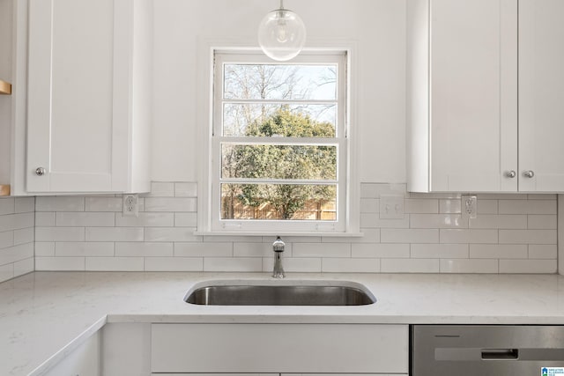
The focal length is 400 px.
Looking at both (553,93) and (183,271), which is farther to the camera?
(183,271)

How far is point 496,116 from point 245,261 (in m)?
1.41

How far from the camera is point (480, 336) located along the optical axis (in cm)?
144

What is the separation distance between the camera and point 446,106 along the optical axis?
180 cm

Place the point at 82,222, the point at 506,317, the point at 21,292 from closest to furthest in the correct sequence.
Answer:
the point at 506,317
the point at 21,292
the point at 82,222

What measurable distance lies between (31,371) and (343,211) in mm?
1599

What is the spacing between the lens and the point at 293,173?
2227 millimetres

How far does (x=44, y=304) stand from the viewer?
1.51 metres

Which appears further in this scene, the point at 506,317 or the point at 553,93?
the point at 553,93

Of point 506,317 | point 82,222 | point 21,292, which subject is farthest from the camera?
point 82,222

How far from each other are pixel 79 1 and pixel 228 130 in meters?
0.92

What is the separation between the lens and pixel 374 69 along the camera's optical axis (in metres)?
2.14

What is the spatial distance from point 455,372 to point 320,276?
768 mm

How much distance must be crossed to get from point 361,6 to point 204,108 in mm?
1010

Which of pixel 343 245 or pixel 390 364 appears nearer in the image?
pixel 390 364

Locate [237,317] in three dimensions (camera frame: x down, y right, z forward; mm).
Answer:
(468, -161, 1433)

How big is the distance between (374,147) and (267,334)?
1162 millimetres

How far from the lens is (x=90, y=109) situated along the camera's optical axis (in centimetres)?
169

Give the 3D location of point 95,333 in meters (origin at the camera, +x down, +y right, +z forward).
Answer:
(0.51, -0.65, 1.39)

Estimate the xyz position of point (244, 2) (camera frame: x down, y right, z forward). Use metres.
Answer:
(-1.00, -0.20, 2.14)

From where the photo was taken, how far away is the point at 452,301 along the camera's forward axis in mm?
1590

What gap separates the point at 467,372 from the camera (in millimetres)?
1449

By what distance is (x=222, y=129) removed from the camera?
2.23m
